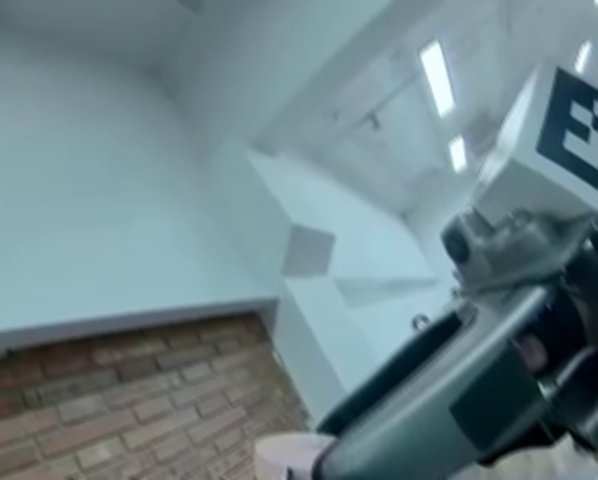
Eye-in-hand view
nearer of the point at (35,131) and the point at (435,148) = The point at (35,131)
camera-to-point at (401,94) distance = 3.09m
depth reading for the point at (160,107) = 1.58m
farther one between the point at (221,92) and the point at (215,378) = The point at (221,92)
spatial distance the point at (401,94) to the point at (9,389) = 3.58m
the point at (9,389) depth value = 0.44m
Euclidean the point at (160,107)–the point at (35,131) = 0.84m
